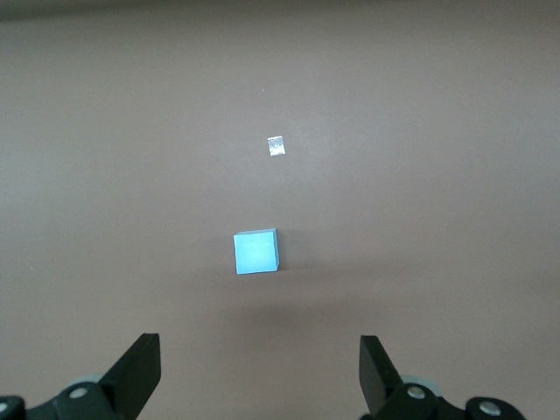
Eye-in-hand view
the blue block left or right of hand	Left
remaining stroke from the gripper tips to the blue block	0.347 m
